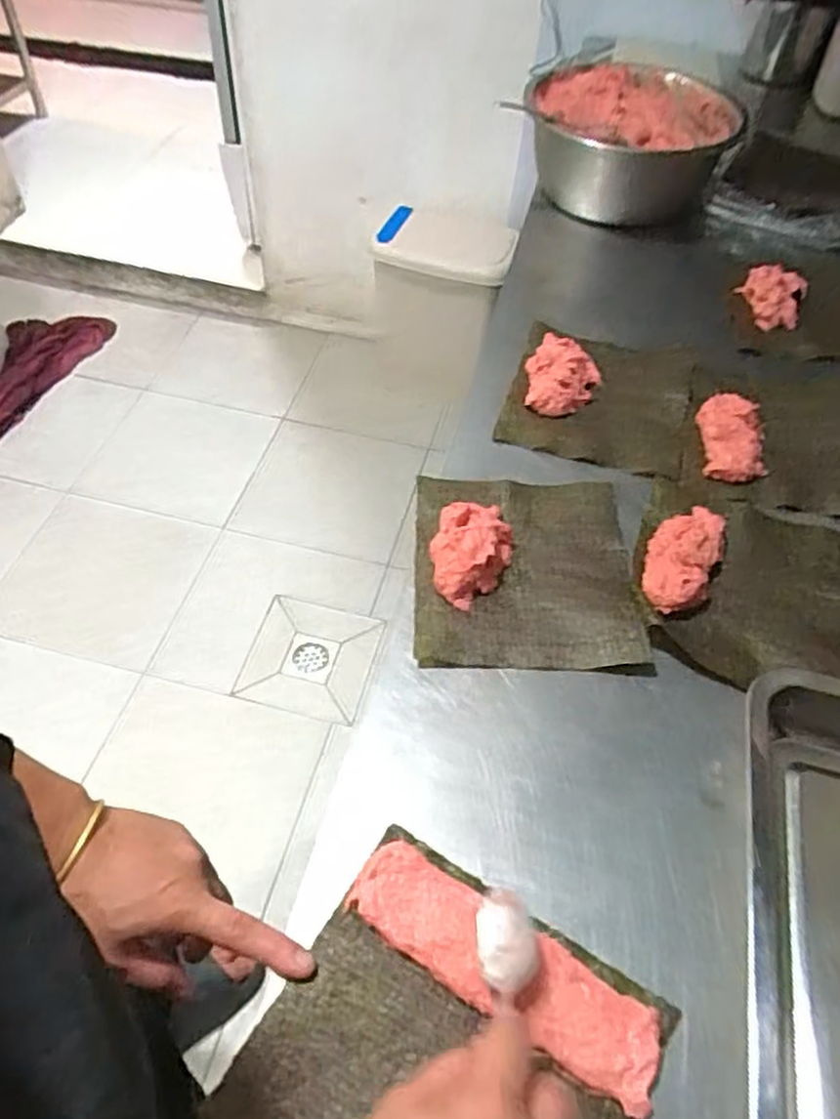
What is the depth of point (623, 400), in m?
0.76
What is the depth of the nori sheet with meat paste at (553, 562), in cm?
62.6
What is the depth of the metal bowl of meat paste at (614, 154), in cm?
104.6
